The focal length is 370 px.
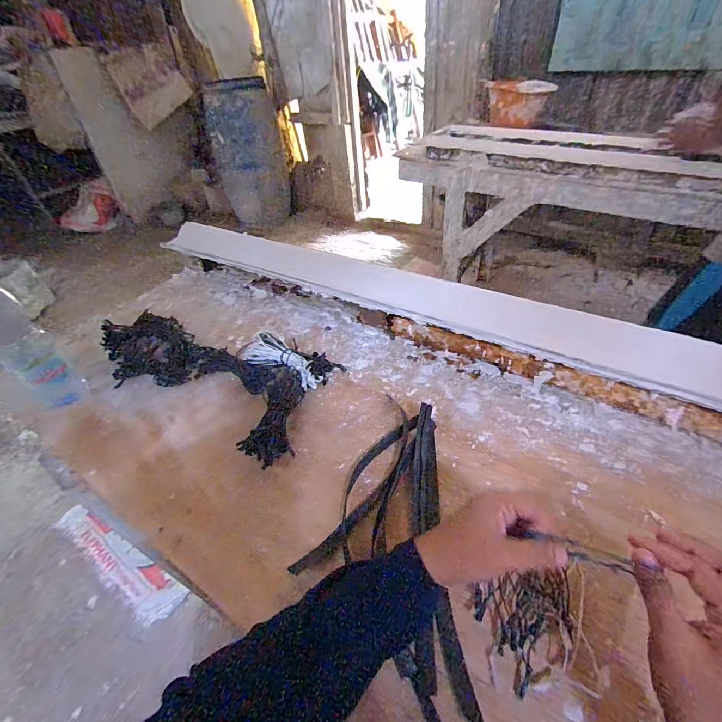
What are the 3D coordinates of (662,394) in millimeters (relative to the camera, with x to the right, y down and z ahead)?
(370, 41, 453)

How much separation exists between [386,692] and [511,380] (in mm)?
398

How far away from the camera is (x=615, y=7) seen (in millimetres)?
1457

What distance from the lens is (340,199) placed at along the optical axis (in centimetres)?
252.5

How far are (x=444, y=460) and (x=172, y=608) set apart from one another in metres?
1.001

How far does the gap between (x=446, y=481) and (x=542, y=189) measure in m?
1.085

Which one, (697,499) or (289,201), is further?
(289,201)

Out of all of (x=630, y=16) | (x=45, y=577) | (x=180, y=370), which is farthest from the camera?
(x=630, y=16)

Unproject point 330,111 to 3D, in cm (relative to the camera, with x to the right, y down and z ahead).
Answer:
(-19.0, -156.8, 232.2)

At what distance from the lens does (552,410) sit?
1.651 ft

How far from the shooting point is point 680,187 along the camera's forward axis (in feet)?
3.268

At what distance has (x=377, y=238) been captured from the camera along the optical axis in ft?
8.096

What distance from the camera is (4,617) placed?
1.011 metres

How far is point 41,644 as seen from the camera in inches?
38.61

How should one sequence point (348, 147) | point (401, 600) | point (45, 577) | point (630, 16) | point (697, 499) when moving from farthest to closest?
point (348, 147), point (630, 16), point (45, 577), point (697, 499), point (401, 600)

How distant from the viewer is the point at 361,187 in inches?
99.13

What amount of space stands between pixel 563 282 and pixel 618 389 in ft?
5.826

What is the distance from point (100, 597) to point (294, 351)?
107.1 centimetres

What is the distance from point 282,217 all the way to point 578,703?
9.100 feet

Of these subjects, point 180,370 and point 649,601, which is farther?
point 180,370

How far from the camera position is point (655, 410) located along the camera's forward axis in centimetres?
46.8

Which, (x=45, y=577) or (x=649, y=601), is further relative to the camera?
(x=45, y=577)

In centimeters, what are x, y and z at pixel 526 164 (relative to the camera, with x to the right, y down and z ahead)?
(51.5, -60.9, 114.7)
